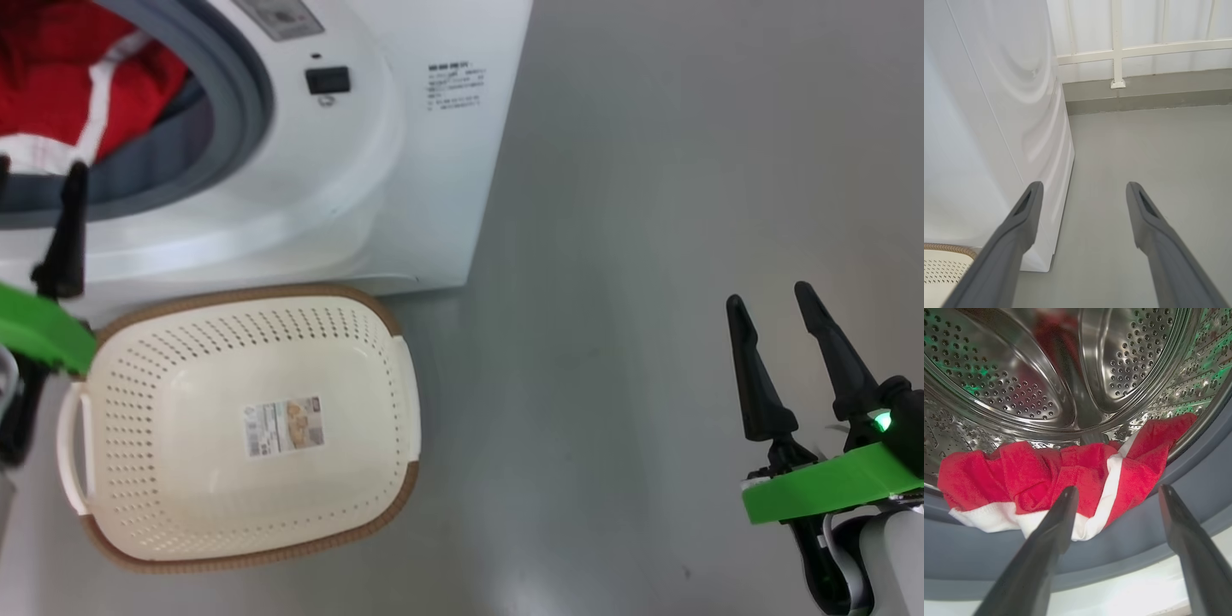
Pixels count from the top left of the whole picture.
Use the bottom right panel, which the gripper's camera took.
- Depth to the spot at pixel (1214, 492), please. Give it in centimeters. No need to be exact.
- 14 centimetres.
- What is the distance between the camera and the spot at pixel (1179, 474), in centimeters? No need to be exact.
- 18 centimetres.
- The spot at pixel (1182, 474) and the spot at pixel (1207, 495): which one is nearer to the camera?
- The spot at pixel (1207, 495).
- How much is the distance from the spot at pixel (1207, 495) to the spot at pixel (1182, 474), in centimeters? No need to be exact.
- 4 centimetres.
- quick q: the spot at pixel (1210, 519) farther from cam than the spot at pixel (953, 567)? Return a boolean.
- False
- What's the depth of the spot at pixel (929, 540) in this frame, in centimeters? No need to be exact.
- 18 centimetres.
